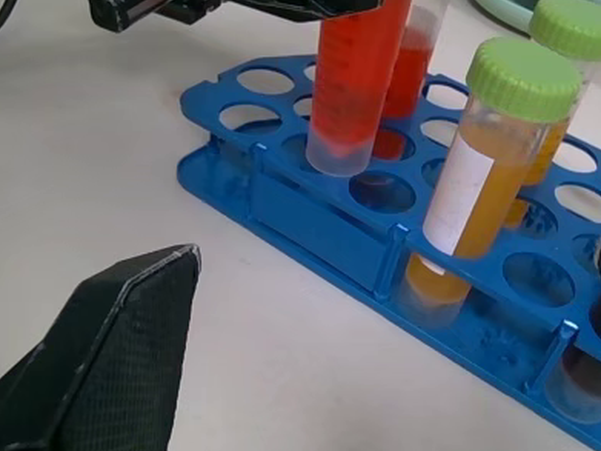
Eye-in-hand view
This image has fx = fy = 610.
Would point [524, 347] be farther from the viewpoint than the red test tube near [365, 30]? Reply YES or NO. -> YES.
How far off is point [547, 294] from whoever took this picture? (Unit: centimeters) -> Roughly 22 cm.
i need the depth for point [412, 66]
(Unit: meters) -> Roughly 0.27 m.
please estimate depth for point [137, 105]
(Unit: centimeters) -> Roughly 34 cm.
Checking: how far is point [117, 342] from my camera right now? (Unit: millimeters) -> Roughly 71 mm.
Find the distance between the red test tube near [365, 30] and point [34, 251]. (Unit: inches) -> Roughly 6 in.
